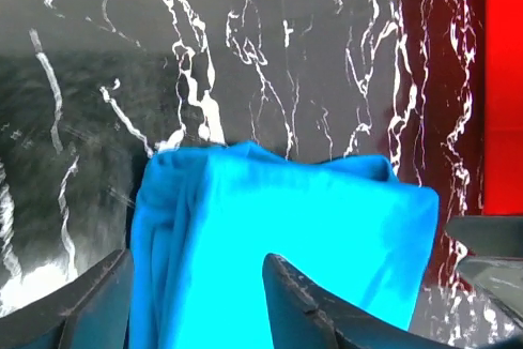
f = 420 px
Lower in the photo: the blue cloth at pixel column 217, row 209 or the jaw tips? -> the jaw tips
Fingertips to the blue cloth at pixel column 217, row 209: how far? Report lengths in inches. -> about 2.2 in
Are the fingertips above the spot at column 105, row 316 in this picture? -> yes
